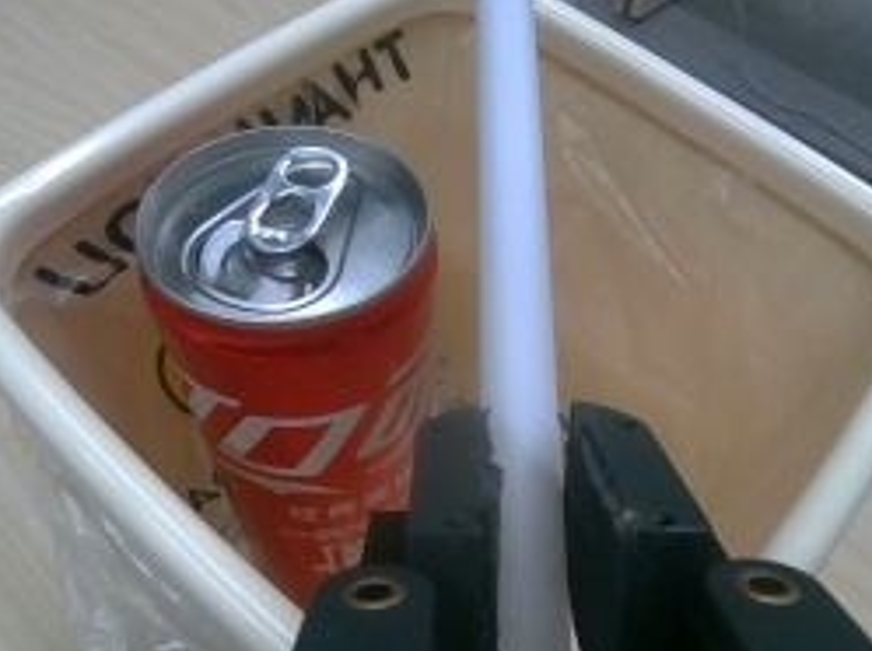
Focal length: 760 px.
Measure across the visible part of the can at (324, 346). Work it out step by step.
Real span ≈ 5.2 cm
Opposite edges: (190, 401), (433, 302)
Span in pixels = √((433 - 190)² + (401 - 302)²) = 262 px
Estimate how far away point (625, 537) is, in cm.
7.5
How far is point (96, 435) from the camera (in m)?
0.12
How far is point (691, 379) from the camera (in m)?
0.23
